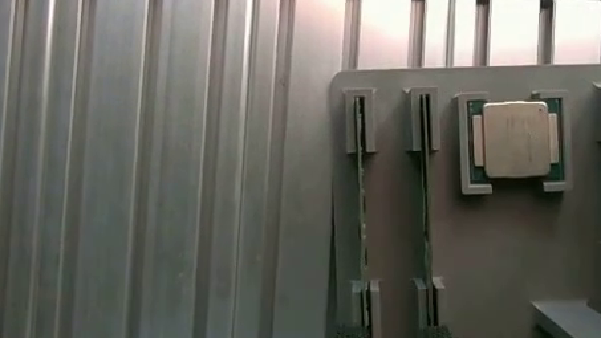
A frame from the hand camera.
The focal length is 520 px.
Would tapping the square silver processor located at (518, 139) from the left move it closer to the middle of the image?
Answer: no
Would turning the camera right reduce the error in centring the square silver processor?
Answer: yes
